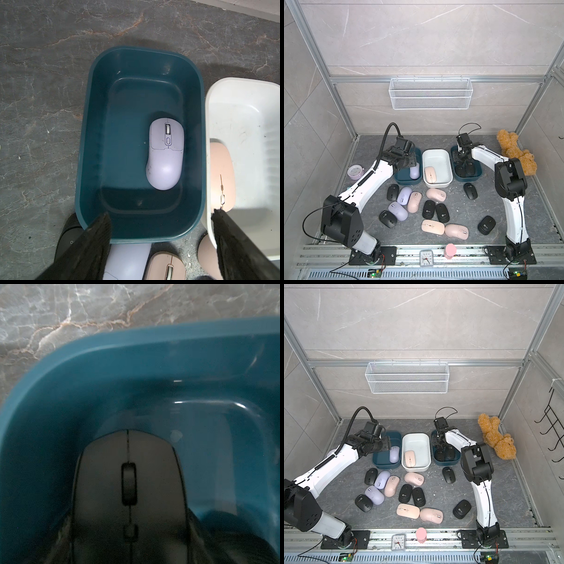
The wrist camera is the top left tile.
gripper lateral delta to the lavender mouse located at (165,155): Right 0.2in.
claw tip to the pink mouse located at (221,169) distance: 7.6in.
